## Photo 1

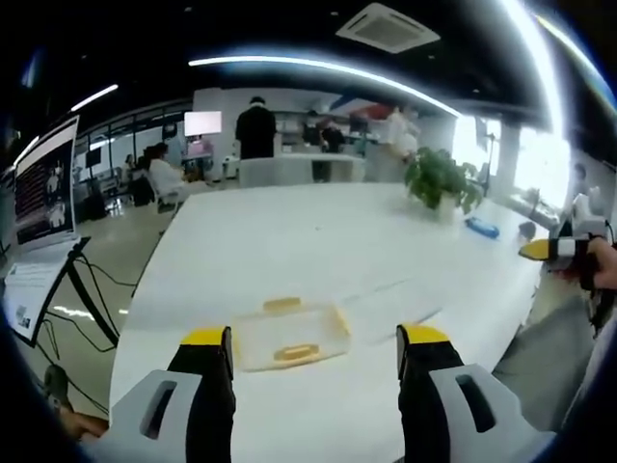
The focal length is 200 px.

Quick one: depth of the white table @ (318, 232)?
60.9 cm
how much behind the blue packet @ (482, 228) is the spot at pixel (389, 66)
224.1 cm
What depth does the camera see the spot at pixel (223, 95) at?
364.4 cm
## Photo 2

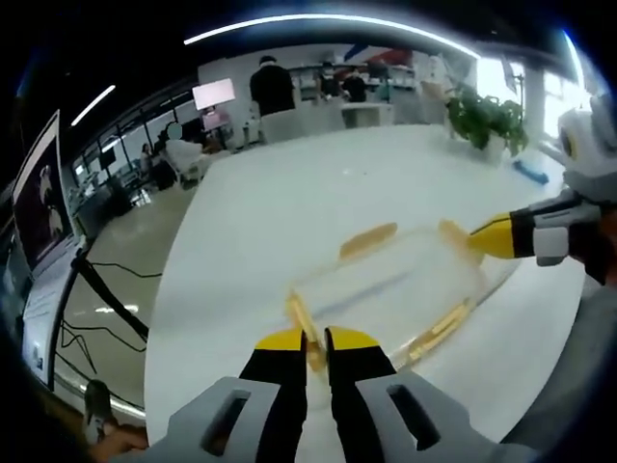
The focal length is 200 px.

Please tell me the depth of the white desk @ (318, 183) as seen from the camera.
49.5 cm
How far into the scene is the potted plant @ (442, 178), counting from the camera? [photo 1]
67.5 cm
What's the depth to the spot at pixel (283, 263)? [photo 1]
45.7 cm
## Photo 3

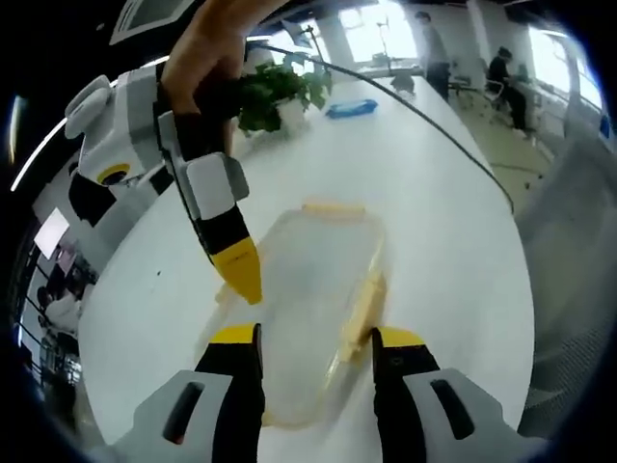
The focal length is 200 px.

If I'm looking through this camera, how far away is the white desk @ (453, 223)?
20.9 cm
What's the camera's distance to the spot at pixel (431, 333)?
14.2 cm
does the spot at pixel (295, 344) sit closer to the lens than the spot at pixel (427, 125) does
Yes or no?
yes
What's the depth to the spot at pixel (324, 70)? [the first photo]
349.1 cm
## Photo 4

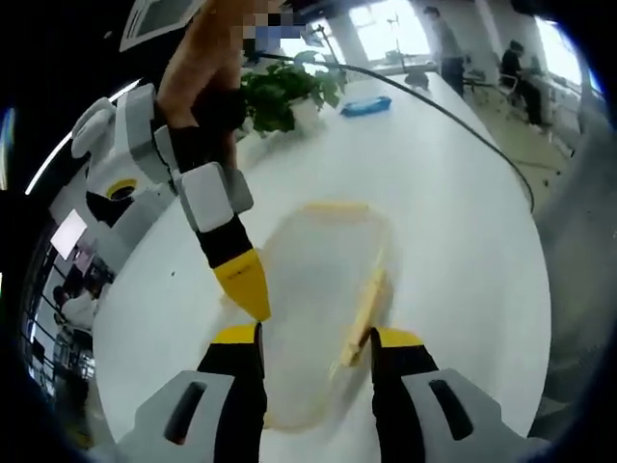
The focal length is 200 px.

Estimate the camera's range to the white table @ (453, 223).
19.6 cm
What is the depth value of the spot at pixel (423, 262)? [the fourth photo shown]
18.3 cm
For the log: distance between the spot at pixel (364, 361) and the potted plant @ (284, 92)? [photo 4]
61.9 cm
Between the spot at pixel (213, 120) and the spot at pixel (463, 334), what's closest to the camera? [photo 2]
the spot at pixel (463, 334)
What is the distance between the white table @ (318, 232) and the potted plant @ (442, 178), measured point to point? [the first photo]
54.0 cm
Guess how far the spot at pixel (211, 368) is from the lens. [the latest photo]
5.7 cm
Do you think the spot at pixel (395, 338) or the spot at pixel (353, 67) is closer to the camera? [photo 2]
the spot at pixel (395, 338)
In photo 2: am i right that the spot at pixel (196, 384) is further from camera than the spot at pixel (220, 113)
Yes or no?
no
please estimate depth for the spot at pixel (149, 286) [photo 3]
31.2 cm
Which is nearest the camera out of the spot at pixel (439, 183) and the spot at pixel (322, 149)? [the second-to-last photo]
the spot at pixel (439, 183)
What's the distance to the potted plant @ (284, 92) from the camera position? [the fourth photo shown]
47.8 cm
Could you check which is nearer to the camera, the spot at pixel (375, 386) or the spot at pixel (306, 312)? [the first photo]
the spot at pixel (375, 386)
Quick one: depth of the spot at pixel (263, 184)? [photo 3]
42.1 cm
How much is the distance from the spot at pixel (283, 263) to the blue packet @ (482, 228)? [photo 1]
82.3 cm
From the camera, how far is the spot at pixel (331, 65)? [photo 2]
332.7 cm
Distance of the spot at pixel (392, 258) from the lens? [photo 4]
20.2 cm
